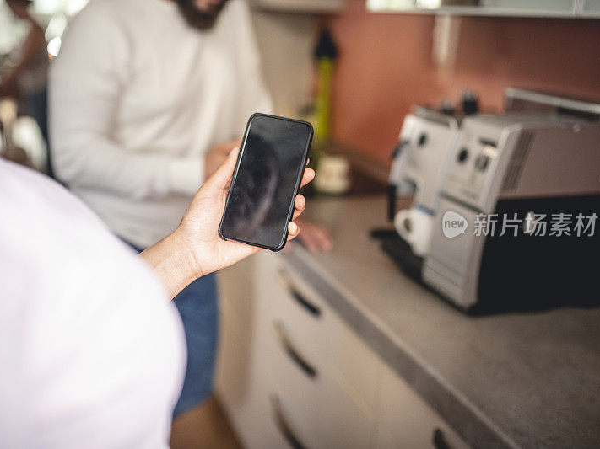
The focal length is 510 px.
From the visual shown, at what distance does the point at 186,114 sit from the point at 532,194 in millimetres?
797

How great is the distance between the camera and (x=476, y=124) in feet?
2.95

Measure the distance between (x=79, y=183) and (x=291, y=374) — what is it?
0.71 metres

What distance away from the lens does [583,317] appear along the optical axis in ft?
3.15

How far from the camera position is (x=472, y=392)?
74cm

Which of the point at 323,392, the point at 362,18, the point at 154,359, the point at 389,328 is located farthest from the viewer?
the point at 362,18

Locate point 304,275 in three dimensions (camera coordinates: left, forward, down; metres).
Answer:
(-0.01, 1.19, 0.12)

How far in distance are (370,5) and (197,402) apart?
4.09ft

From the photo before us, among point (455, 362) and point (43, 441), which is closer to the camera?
point (43, 441)

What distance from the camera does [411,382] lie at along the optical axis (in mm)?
830

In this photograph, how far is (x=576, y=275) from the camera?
0.96 metres

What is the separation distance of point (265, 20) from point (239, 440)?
5.43 feet

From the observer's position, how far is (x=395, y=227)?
124 cm

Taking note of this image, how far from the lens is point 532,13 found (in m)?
0.94

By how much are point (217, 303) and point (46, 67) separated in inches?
82.7

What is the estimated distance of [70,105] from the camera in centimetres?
106

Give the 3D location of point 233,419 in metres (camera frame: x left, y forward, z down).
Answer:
(0.25, 1.87, 0.72)

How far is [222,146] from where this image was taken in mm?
1144

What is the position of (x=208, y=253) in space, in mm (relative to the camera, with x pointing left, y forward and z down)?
(126, 697, 40)

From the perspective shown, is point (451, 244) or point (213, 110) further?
point (213, 110)

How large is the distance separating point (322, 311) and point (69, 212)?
2.81ft

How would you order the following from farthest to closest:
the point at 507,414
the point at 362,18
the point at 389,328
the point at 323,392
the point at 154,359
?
the point at 362,18
the point at 323,392
the point at 389,328
the point at 507,414
the point at 154,359

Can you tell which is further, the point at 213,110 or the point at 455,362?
the point at 213,110
